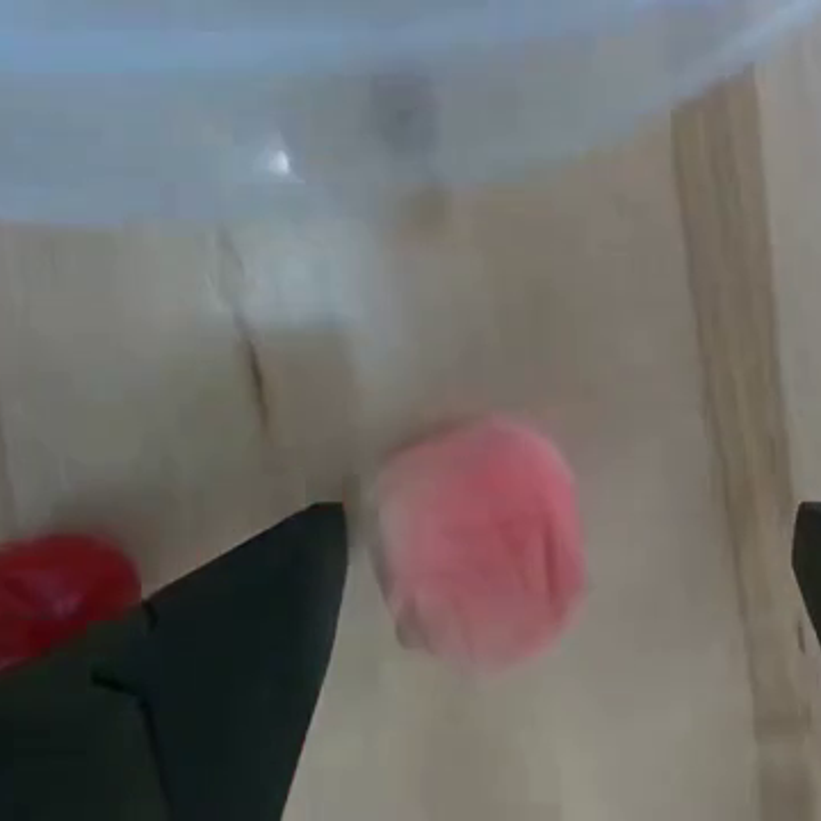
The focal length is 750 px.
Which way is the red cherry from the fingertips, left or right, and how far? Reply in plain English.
Roughly 7.0 centimetres to the left for the red cherry.
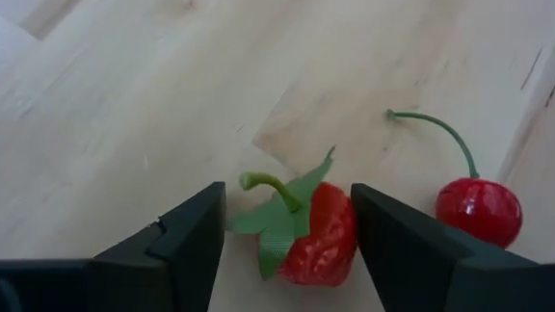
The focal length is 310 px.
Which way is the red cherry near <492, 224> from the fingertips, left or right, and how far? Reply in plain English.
Roughly 6.5 centimetres to the right for the red cherry near <492, 224>.
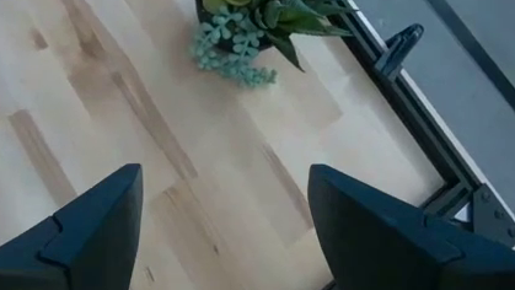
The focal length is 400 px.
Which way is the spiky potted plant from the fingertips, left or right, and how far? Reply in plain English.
Roughly 4.2 centimetres to the right for the spiky potted plant.
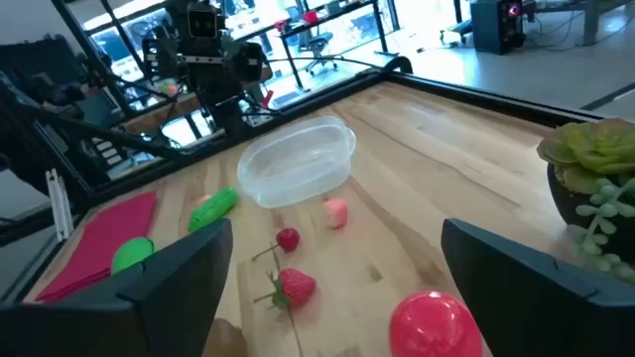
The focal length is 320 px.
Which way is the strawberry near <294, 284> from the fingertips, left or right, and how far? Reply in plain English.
Roughly 3.0 centimetres to the left for the strawberry near <294, 284>.
